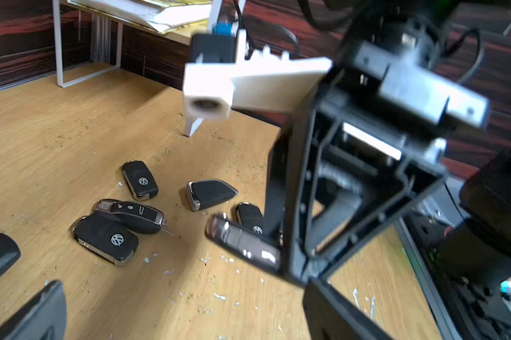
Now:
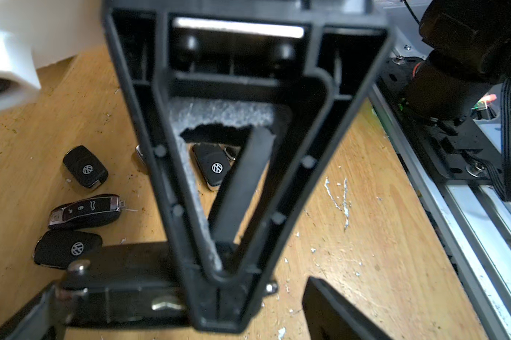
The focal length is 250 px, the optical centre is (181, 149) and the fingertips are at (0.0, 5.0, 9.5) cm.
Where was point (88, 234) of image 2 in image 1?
[129, 233]
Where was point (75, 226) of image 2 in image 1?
[118, 221]
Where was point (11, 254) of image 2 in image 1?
[51, 219]
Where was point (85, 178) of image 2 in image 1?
[138, 187]
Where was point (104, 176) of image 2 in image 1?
[154, 193]
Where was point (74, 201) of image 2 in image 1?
[123, 200]
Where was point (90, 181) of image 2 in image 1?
[141, 191]
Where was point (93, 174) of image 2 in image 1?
[146, 187]
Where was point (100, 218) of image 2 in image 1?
[143, 225]
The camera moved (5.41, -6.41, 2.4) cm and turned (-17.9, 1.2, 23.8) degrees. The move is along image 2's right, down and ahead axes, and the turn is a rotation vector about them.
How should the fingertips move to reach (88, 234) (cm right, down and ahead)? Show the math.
Match in image 1: (129, 233)
Lens distortion: small
Corrected for the turn = (129, 233) rotated by (17.9, -1.2, -23.8) degrees = (148, 168)
Parallax in y = 168 - 234 = -66 px
Pixels from centre = 168 - 149 = 19 px
Depth = (focal length × move down - pixels from centre × move ahead) / parallax = (250 × (-6.41) - 19 × 2.4) / (-66) = (-1602.5 - 45.6) / (-66) = -1648.1 / (-66) = 25.0 cm
Right of the camera ≈ -9.4 cm
Down from the camera ≈ 8.0 cm
Offset = (right, down, depth) - fingertips = (-9.4, 8.0, 25.0) - (0.0, 5.0, 9.5) = (-9.4, 3.0, 15.5) cm
Between the fingers? no
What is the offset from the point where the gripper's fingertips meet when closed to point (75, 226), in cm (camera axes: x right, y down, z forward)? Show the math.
Match in image 1: (118, 221)
Lens distortion: small
Corrected for the turn = (118, 221) rotated by (17.9, -1.2, -23.8) degrees = (133, 162)
Parallax in y = 162 - 226 = -64 px
Pixels from centre = 162 - 149 = 13 px
Depth = (focal length × move down - pixels from centre × move ahead) / parallax = (250 × (-6.41) - 13 × 2.4) / (-64) = (-1602.5 - 31.2) / (-64) = -1633.7 / (-64) = 25.5 cm
Right of the camera ≈ -10.9 cm
Down from the camera ≈ 7.3 cm
Offset = (right, down, depth) - fingertips = (-10.9, 7.3, 25.5) - (0.0, 5.0, 9.5) = (-10.9, 2.3, 16.0) cm
Between the fingers? no
